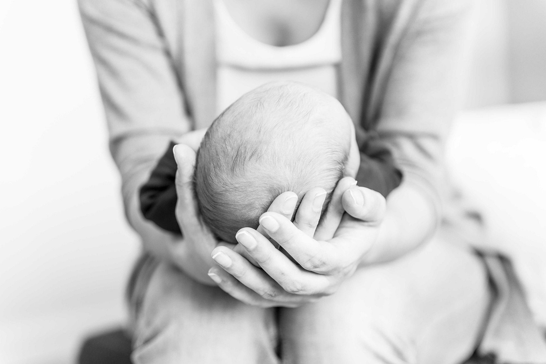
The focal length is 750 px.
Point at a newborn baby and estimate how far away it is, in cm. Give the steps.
Location: (268, 158)
Edge pixels: (142, 195), (380, 141)
Apparent size = sqrt((380 - 142)^2 + (195 - 141)^2) = 244 px
Real size: about 16.0 cm
Depth = focal length * real size / apparent size = 750 * 16.0 / 244 = 49.2 cm
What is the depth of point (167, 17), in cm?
64.9
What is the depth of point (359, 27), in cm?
65.0
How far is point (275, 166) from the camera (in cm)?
48.3
